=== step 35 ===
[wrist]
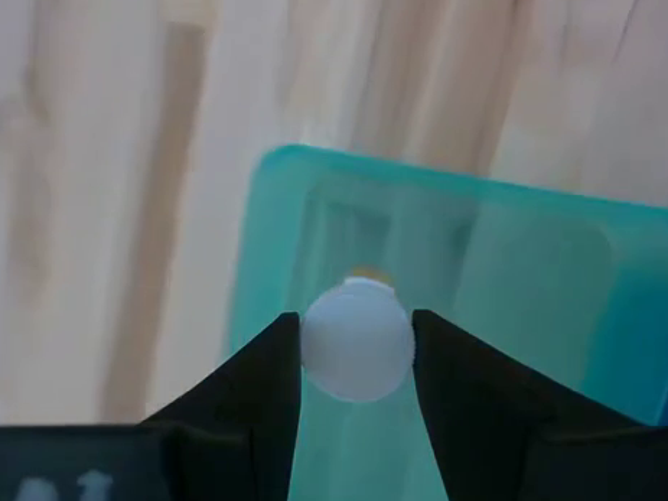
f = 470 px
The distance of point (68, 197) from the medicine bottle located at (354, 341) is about 282mm.
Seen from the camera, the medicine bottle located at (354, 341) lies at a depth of 106mm.
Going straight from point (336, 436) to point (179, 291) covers 137mm.
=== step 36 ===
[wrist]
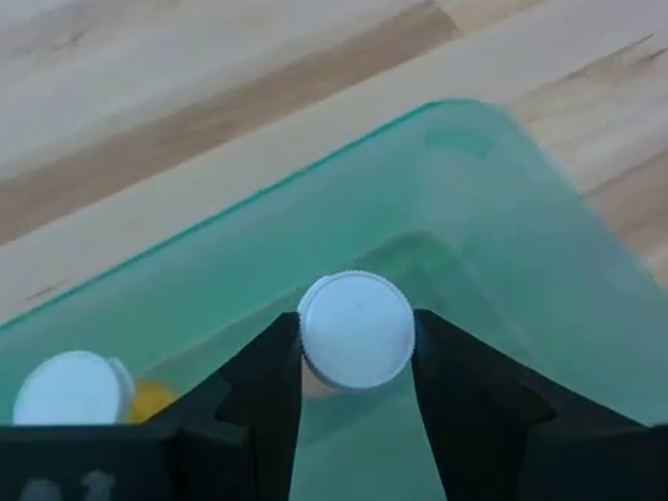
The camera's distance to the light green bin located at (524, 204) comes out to 201mm.
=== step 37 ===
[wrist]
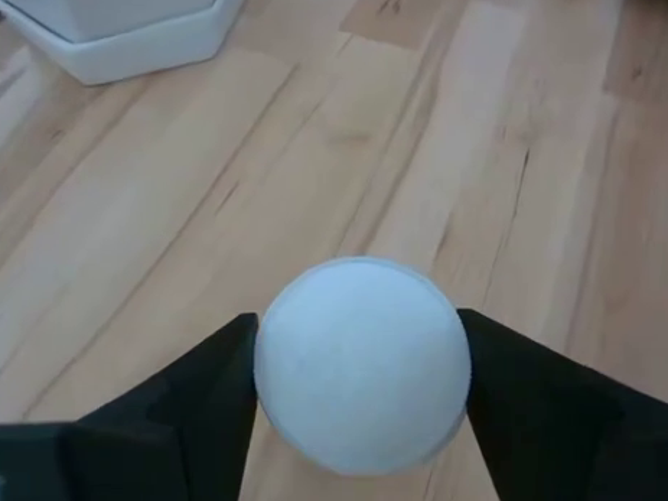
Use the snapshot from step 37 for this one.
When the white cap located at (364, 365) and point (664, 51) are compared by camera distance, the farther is point (664, 51).
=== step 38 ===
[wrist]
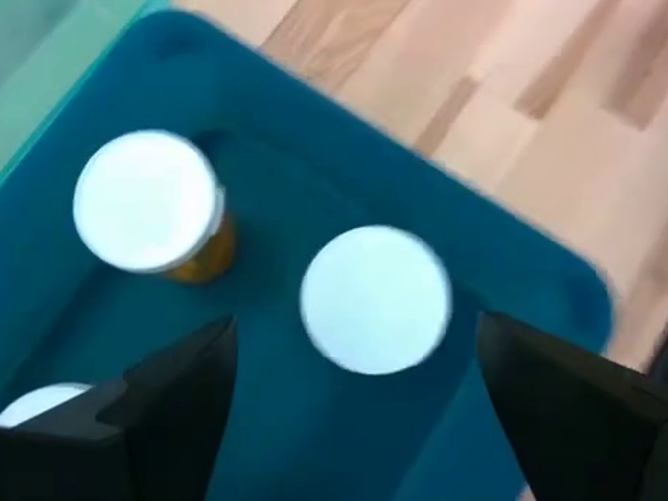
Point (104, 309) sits 206mm from the camera.
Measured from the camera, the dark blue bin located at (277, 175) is 222mm away.
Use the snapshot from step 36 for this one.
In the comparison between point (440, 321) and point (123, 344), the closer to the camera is point (440, 321).
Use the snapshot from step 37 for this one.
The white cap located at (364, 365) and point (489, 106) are 167mm apart.
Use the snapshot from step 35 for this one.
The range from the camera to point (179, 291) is 302mm.
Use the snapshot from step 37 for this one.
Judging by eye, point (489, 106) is 222mm from the camera.
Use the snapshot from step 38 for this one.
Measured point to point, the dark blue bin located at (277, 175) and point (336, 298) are 93mm apart.
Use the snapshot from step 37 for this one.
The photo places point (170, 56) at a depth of 231mm.
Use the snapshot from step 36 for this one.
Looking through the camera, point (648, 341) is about 178mm away.
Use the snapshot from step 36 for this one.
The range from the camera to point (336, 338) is 108mm.
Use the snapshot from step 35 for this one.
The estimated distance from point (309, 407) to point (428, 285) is 107mm.
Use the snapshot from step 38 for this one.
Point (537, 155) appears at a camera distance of 233mm.
